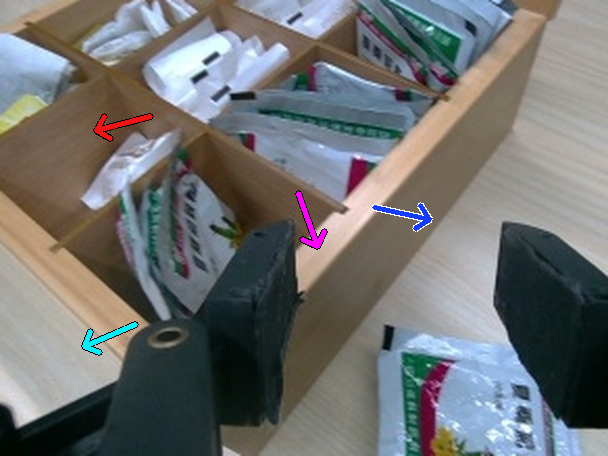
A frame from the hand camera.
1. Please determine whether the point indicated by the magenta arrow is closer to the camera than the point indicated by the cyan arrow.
yes
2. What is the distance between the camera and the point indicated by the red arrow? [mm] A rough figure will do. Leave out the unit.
230
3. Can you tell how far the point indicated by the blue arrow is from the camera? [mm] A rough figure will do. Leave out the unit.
214
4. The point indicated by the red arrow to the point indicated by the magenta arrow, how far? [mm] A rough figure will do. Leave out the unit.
143
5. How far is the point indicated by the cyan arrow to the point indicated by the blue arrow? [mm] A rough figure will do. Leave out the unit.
174
